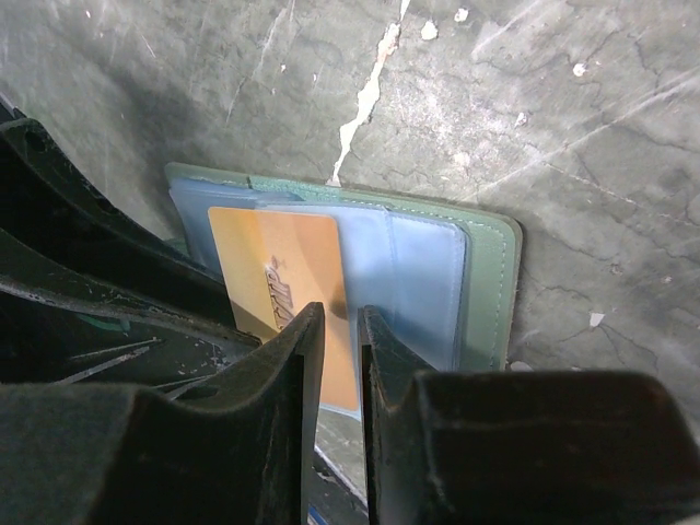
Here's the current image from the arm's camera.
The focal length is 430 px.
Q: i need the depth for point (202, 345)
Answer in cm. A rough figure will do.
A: approx. 16 cm
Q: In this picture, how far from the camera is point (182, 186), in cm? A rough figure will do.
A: approx. 18 cm
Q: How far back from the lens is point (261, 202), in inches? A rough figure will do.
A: approx. 6 in
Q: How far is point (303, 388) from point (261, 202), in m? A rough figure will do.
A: approx. 0.08 m
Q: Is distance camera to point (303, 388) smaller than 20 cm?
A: yes
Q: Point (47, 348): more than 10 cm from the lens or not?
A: yes
